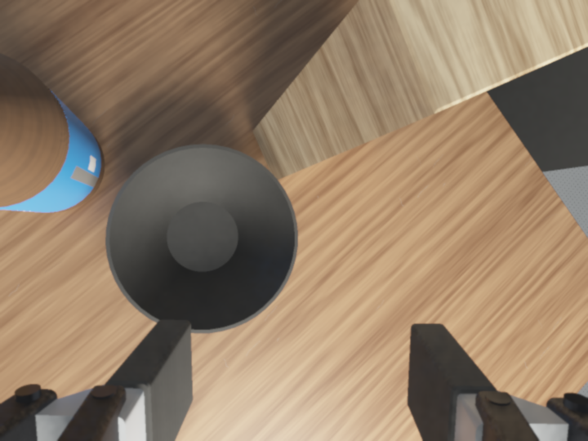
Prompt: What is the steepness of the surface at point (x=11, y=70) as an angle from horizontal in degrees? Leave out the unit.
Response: 62

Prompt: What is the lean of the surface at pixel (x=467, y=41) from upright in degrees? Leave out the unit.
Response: 90

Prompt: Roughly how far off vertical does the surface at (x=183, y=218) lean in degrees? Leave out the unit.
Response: 90

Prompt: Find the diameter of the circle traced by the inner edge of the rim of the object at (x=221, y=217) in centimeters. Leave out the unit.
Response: 10.3

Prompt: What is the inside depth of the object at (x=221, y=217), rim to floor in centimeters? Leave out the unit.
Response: 4.0

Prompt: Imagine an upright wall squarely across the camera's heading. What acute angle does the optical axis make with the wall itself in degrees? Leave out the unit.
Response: 14

